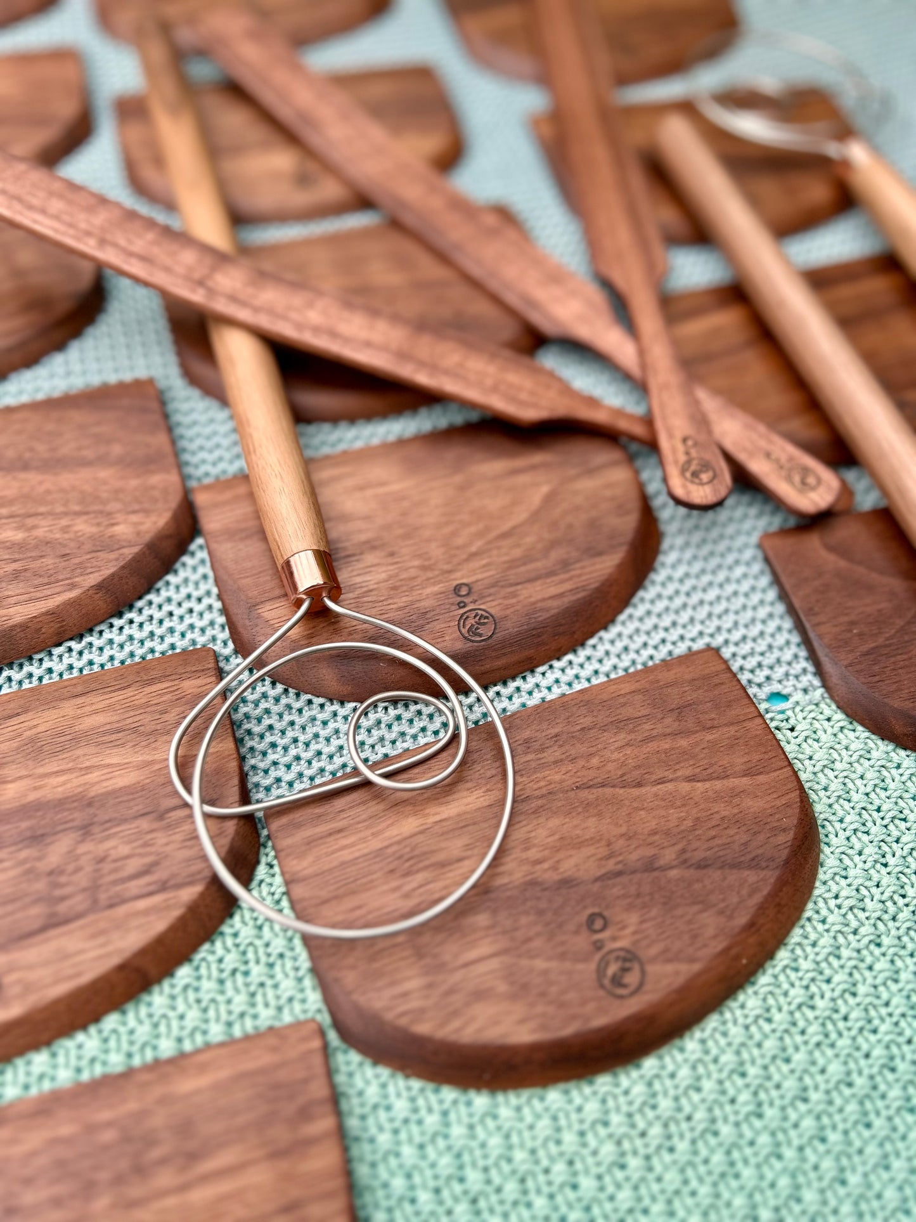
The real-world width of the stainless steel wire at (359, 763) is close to 7.8 cm.
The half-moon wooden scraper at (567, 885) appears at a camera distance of 38.5 cm.
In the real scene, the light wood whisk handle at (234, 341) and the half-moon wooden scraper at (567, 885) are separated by 17.8 cm, point to point.
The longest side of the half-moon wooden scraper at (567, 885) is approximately 12.2 cm.
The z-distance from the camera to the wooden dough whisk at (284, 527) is 41.4 cm.
